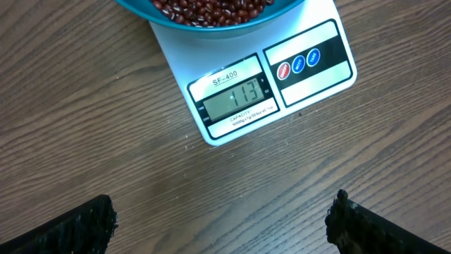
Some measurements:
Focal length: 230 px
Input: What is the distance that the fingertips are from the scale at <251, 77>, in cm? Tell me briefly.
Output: About 13.5 cm straight-line.
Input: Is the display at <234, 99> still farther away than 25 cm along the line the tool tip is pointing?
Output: No
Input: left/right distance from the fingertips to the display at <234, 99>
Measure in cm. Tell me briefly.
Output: Roughly 0.8 cm right.
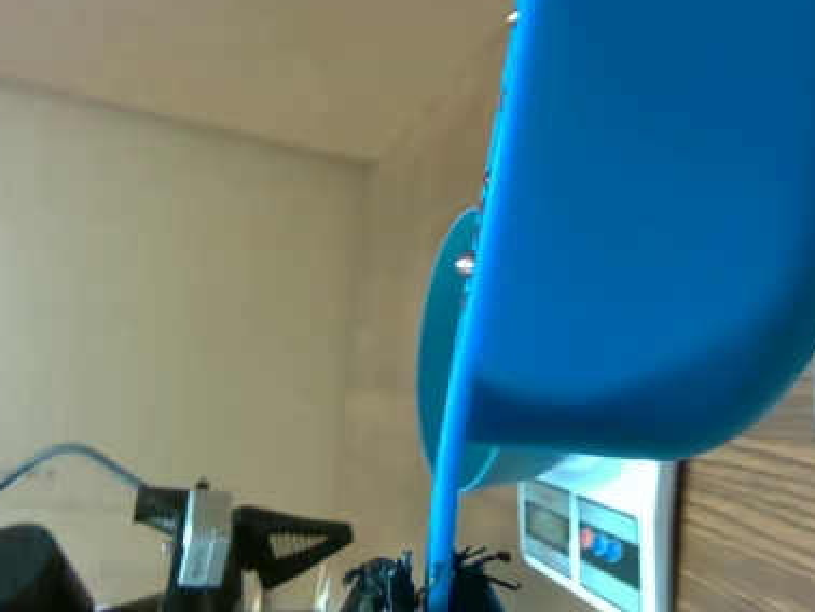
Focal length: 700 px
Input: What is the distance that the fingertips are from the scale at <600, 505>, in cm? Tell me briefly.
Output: About 32.7 cm straight-line.
